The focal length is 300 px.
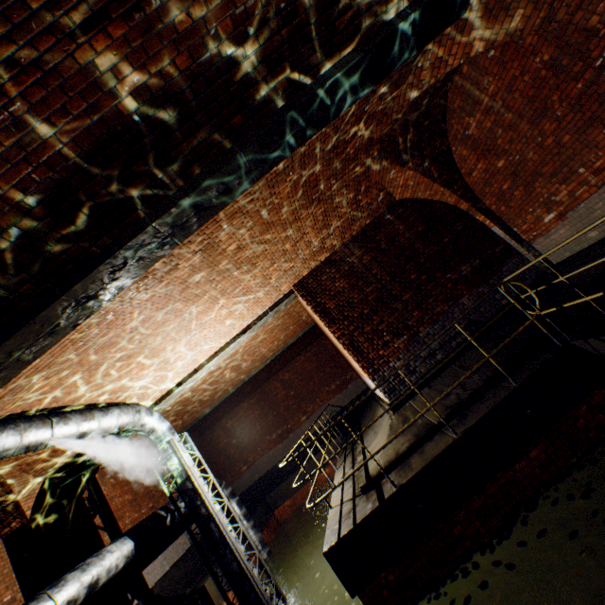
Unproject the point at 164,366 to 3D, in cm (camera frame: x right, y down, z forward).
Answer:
(-331, 153, 727)

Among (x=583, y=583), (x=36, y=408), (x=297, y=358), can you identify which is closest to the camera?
(x=583, y=583)

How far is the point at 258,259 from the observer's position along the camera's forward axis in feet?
21.2

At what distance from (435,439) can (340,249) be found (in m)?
4.94

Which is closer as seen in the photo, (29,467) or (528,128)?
(528,128)

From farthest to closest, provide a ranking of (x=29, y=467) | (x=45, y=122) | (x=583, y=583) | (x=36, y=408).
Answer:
(x=29, y=467), (x=36, y=408), (x=583, y=583), (x=45, y=122)

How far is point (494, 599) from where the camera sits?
420cm

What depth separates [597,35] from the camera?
154 inches

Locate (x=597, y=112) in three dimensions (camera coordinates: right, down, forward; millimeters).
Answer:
(4345, -2802, 4449)

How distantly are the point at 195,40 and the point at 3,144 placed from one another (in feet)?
5.71

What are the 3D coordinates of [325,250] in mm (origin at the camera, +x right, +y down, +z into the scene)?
(603, -1366, 7875)

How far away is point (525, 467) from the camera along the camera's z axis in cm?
450

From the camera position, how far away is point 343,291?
785cm

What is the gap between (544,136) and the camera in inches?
209

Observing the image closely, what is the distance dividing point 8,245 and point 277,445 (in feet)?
53.5

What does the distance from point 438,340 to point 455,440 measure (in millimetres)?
2966

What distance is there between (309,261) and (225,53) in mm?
5256

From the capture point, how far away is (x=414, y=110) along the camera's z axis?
233 inches

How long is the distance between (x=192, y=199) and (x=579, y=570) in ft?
18.6

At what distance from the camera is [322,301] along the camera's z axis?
7.88m

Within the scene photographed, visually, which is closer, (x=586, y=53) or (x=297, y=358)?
(x=586, y=53)

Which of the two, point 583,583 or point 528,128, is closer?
point 583,583

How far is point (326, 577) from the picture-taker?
13.0 metres
